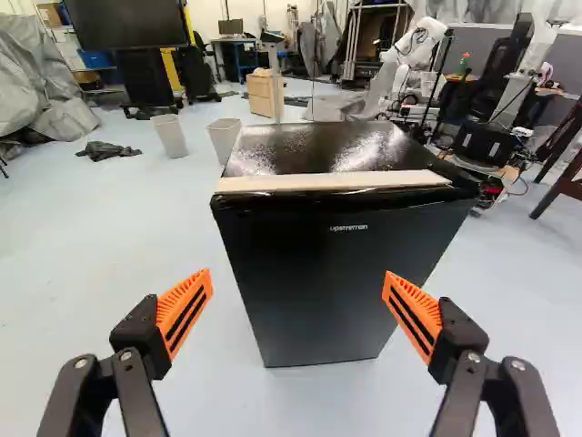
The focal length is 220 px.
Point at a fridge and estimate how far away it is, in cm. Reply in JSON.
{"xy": [318, 151], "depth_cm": 49.9}
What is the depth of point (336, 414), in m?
0.724
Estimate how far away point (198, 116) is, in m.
3.525
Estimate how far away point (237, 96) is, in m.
4.756
